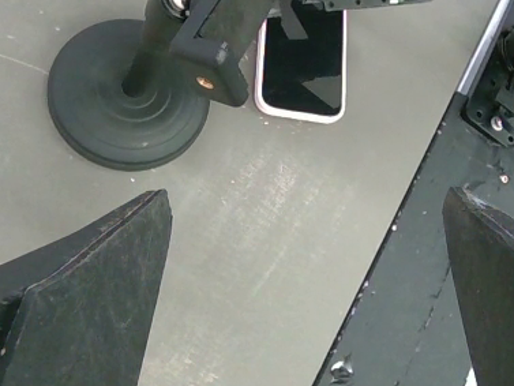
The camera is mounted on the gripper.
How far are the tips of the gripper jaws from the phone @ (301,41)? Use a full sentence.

From the end effector fingertips to the phone @ (301,41) it is 31.1 centimetres.

